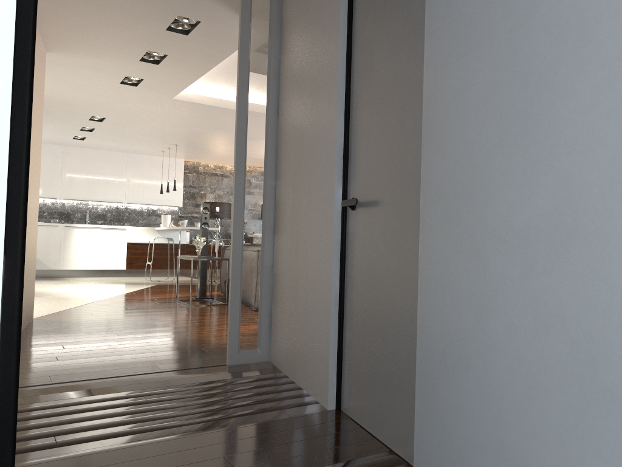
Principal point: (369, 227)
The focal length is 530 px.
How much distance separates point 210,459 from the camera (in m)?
1.90

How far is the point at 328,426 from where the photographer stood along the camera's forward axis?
2281 millimetres

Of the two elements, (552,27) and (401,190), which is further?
(401,190)

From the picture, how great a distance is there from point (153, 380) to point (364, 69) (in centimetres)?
201

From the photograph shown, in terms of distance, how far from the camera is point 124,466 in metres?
1.82

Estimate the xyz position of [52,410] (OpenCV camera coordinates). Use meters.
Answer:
(-1.41, 0.81, 2.38)

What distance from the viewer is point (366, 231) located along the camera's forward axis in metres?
2.32

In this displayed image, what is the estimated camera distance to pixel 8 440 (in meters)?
0.89

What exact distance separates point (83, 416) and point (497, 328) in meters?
2.01

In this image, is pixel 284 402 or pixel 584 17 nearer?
pixel 584 17

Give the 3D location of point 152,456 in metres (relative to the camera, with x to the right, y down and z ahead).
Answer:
(-0.78, 0.82, 1.91)

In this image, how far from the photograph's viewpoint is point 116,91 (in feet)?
20.7

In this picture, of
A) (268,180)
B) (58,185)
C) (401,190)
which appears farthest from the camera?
(58,185)

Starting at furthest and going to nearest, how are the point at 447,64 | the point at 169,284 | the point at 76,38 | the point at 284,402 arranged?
the point at 169,284, the point at 76,38, the point at 284,402, the point at 447,64

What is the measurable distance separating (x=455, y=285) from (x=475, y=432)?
33 centimetres

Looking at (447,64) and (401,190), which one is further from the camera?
(401,190)

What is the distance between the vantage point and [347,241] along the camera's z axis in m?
2.52

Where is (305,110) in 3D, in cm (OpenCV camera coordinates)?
(-36, -66, 300)

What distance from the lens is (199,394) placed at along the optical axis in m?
2.70

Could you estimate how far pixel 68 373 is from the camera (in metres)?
3.03

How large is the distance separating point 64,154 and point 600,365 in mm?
11322

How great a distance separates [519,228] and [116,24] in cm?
433

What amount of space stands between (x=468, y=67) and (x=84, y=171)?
427 inches
